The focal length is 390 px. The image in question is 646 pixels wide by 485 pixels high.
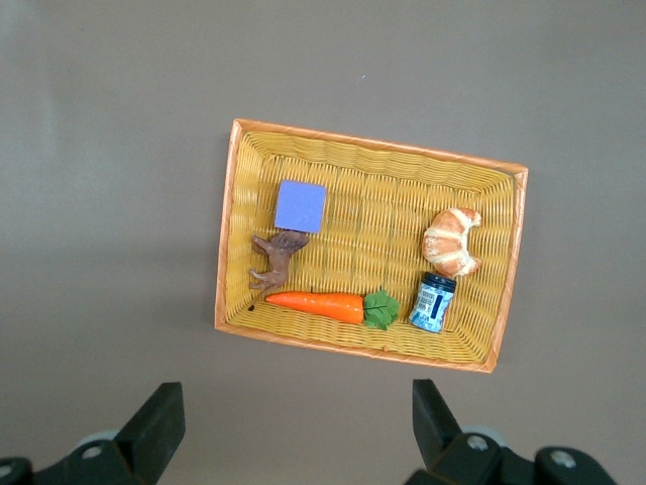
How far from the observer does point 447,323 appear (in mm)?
589

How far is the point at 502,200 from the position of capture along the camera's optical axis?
535mm

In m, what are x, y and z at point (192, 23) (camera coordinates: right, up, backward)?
(-0.189, 0.313, -0.550)

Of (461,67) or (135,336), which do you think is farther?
(135,336)

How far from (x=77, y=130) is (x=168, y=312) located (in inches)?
11.67

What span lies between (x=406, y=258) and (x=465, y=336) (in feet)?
0.480

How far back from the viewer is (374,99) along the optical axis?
1.835 ft

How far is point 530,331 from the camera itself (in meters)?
0.591

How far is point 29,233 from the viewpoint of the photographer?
57.6 centimetres

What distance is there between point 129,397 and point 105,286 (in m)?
0.177

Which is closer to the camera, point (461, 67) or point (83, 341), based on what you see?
point (461, 67)

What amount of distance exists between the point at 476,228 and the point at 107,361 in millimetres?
589

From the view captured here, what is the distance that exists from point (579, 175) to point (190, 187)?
0.572m

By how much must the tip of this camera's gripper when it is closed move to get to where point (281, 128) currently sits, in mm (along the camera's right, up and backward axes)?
(-45, 206, -333)

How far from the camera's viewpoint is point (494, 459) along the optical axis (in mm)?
97

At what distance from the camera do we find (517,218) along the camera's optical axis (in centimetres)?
51.7

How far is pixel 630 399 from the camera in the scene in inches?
23.66

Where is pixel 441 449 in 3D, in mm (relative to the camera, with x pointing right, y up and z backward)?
(34, -59, -112)

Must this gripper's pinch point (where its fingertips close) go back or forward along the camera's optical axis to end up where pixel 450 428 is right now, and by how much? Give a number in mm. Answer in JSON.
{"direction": "back", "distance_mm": 49}

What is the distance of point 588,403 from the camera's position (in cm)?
60.2

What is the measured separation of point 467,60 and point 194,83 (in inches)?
15.47

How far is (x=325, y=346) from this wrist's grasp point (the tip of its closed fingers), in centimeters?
37.8

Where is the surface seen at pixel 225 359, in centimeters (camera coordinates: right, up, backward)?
(-15.2, -17.5, -59.4)

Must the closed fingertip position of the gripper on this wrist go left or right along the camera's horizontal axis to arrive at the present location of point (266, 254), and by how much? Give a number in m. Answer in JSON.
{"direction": "left", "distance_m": 0.073}

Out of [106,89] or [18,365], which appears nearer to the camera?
[106,89]
